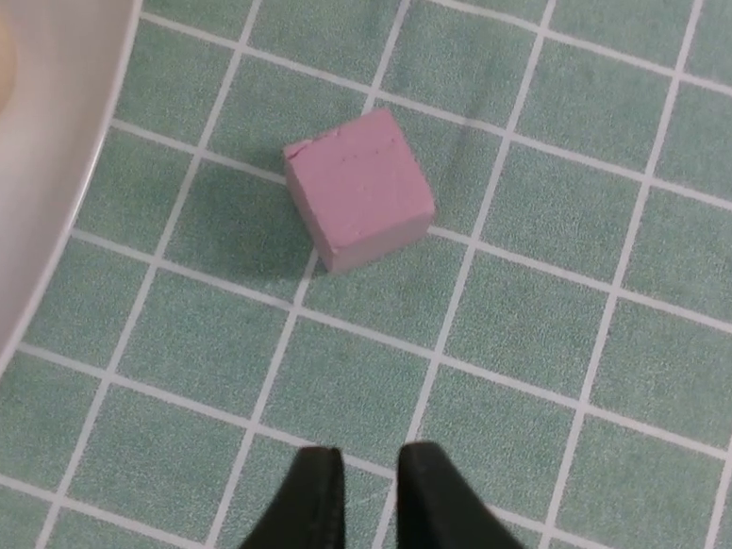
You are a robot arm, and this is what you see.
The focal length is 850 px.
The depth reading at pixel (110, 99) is 27.8 cm.
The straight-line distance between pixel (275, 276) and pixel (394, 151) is 6.1 cm.
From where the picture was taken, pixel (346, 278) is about 29.0 cm away.
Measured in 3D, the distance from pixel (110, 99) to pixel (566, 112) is 15.6 cm.
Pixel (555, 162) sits 30.2 cm from the camera.
